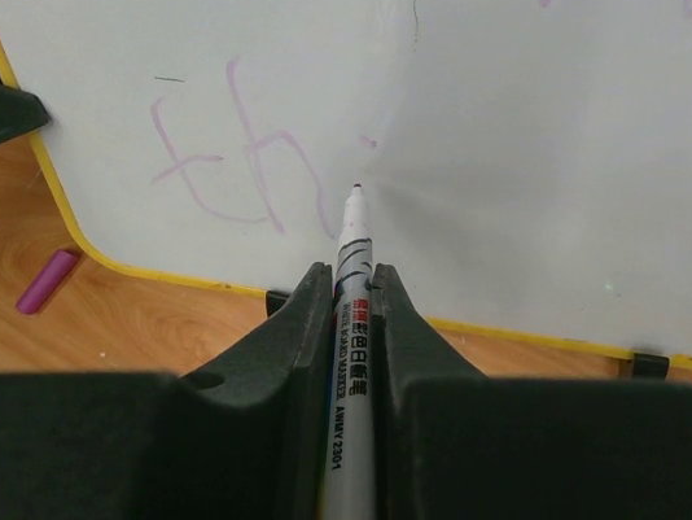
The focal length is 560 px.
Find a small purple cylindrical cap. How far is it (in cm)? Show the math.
Position in the image: (62, 261)
Edge pixels: (22, 313), (70, 252)
Size in the image = √((70 - 22)² + (313 - 252)²) = 78 px
True size ≈ 4.2 cm
Depth = focal length · true size / size in the image = 560 · 4.2 / 78 = 30.2 cm
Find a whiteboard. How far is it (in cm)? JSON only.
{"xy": [612, 82], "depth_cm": 16.2}
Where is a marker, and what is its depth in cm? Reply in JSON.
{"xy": [351, 497], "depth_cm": 7.6}
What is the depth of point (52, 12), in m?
0.194
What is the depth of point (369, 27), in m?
0.170
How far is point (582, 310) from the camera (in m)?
0.222
